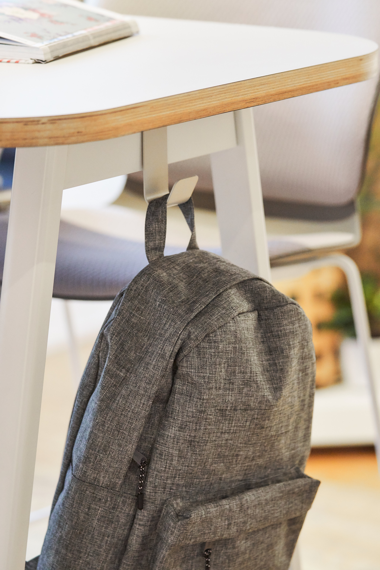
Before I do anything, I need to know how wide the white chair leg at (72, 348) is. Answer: 2.0cm
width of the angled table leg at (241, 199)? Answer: 6.5cm
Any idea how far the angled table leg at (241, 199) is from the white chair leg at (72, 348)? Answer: 78.7cm
